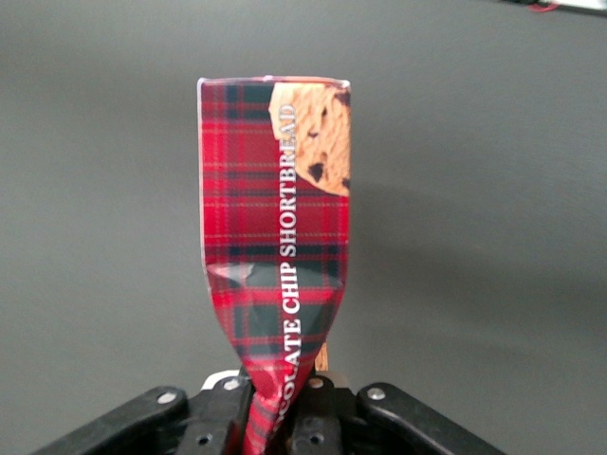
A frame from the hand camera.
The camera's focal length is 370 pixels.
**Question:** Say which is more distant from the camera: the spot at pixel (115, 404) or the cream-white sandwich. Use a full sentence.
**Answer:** This photo doesn't show any cream-white sandwich.

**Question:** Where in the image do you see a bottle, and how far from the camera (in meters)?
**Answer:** I don't see the bottle anywhere in the frame.

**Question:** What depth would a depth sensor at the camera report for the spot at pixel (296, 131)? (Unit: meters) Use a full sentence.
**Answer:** In this image, the depth of the spot at pixel (296, 131) is roughly 0.095 m.

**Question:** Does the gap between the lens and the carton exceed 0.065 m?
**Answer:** Yes

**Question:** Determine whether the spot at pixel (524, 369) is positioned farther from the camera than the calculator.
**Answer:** I'd need a view that shows the calculator, and this one doesn't.

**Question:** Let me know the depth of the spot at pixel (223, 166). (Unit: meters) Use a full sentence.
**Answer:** The range from the camera to the spot at pixel (223, 166) is 0.095 m.

